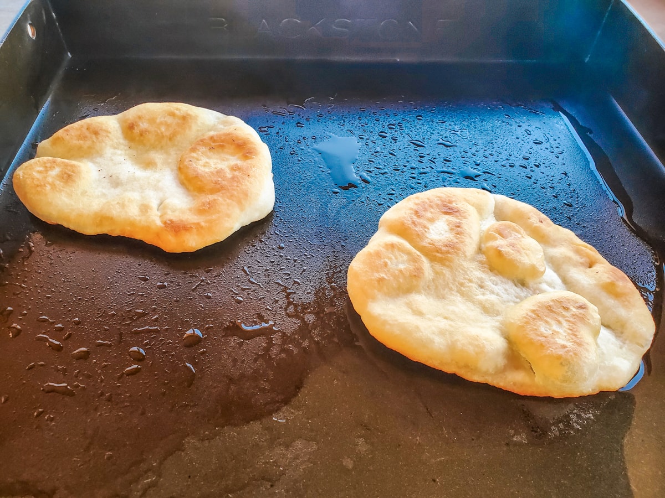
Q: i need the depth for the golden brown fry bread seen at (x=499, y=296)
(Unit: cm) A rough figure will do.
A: 39
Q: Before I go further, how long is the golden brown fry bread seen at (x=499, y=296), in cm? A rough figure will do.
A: 18
